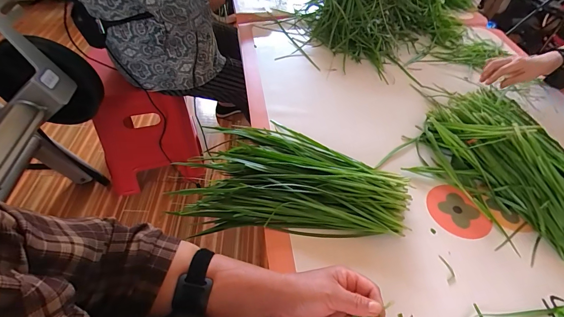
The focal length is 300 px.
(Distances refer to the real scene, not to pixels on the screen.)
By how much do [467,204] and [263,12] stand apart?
68.5 cm

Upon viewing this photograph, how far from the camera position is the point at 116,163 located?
113.3 centimetres

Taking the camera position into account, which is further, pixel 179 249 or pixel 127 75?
pixel 127 75

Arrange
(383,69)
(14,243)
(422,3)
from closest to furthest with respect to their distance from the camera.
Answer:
(14,243) → (383,69) → (422,3)

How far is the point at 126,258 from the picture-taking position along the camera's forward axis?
0.31 meters

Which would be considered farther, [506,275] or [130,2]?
[130,2]

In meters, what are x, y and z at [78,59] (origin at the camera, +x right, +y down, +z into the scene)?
(-0.483, -0.236, 0.718)

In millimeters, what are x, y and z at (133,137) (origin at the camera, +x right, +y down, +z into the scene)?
(-519, -74, 1058)

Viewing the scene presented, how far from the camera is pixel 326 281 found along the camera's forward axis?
32.2 centimetres

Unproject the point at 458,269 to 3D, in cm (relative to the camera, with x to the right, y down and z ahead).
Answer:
(24.0, 15.1, 41.0)

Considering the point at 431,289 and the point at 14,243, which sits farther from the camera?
the point at 431,289

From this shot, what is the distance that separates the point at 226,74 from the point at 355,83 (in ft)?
1.63

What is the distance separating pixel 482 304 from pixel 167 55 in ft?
2.91

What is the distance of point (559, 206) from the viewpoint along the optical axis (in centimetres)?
44.1

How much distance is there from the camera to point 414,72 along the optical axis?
70.9cm

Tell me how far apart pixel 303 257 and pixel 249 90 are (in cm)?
35.2

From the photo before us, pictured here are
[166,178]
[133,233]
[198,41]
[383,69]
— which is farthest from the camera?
[166,178]

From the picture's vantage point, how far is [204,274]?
0.33m

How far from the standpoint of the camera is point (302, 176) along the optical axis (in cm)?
44.1

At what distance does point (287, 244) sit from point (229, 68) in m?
0.75

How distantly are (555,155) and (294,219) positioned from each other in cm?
42.9

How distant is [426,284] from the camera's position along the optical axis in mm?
394

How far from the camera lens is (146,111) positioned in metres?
1.01
